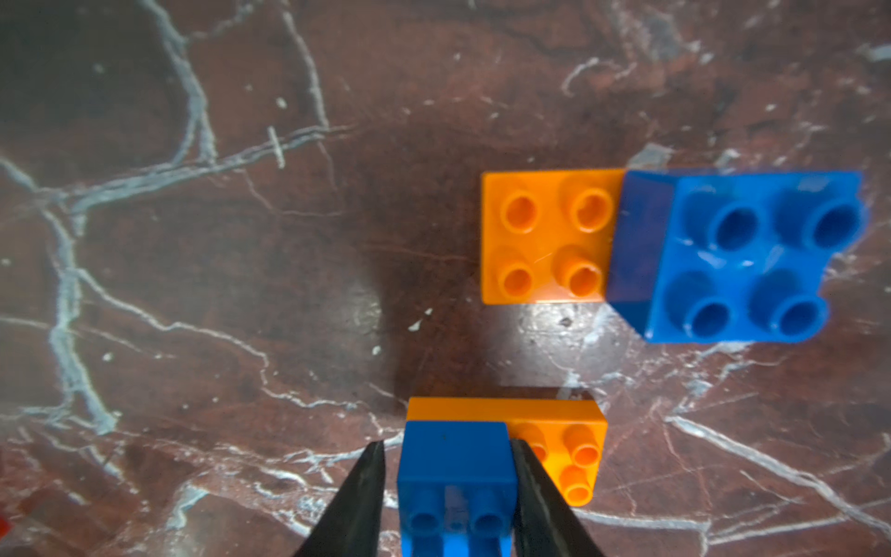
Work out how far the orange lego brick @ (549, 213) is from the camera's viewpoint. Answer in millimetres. 74 millimetres
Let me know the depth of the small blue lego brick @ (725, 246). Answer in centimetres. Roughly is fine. 5 centimetres
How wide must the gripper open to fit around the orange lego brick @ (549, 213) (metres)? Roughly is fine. 0.03 metres
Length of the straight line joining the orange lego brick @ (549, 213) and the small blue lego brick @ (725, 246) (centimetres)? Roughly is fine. 3 centimetres
